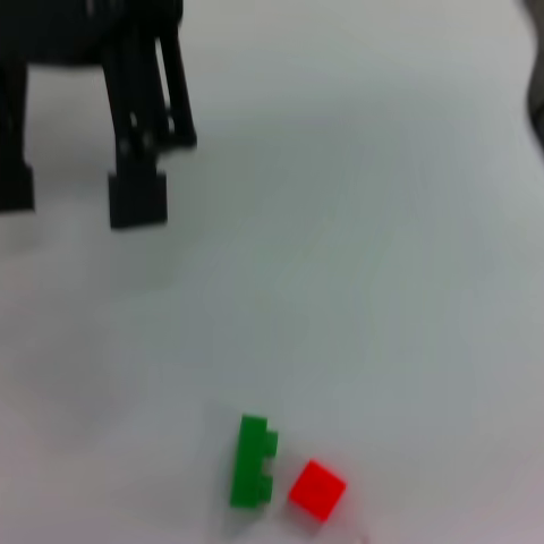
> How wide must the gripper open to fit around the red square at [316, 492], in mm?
roughly 15 millimetres
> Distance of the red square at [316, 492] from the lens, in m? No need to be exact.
0.24 metres from the camera.
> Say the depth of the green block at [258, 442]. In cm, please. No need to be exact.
It's 24 centimetres away.
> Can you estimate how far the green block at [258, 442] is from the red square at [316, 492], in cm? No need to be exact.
It's about 3 centimetres.
